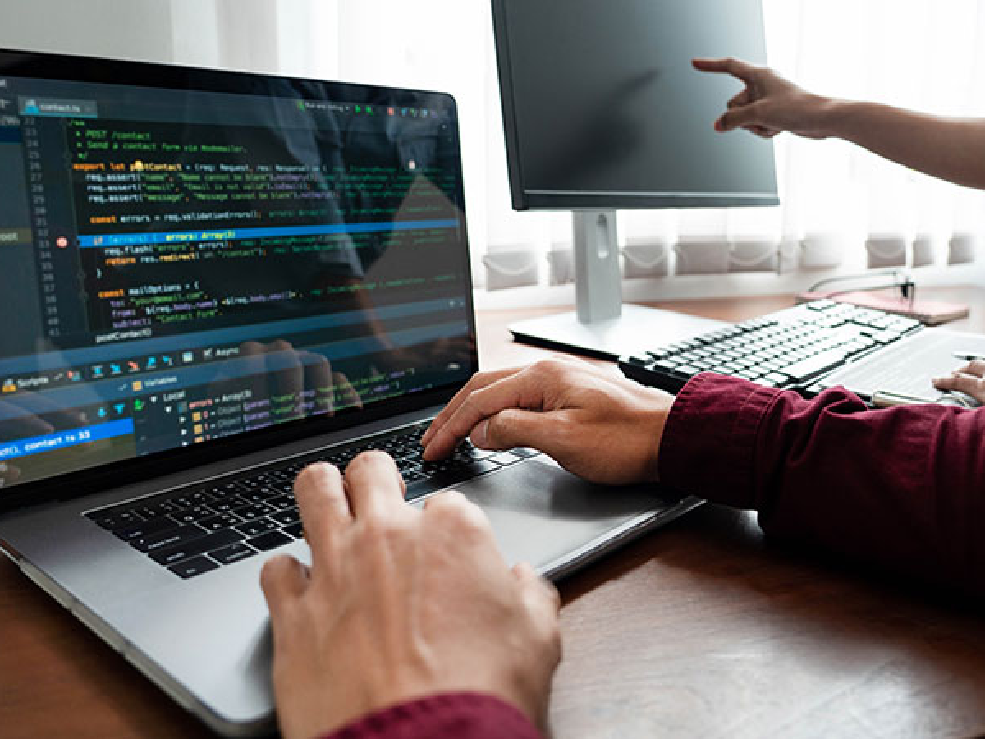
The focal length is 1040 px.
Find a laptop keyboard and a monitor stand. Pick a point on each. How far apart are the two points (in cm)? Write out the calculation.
Laptop keyboard: pixel (273, 504), depth ≈ 59.5 cm
Monitor stand: pixel (606, 304), depth ≈ 114.5 cm
Gap across the image ≈ 25.8 cm
Depth gap = 114.5 − 59.5 = 55.0 cm
Total distance = √(gap across the image² + depth gap²) = √(25.8² + 55.0²) = 60.8 cm
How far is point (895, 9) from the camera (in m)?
1.464
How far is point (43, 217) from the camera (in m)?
0.591
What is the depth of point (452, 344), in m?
0.789
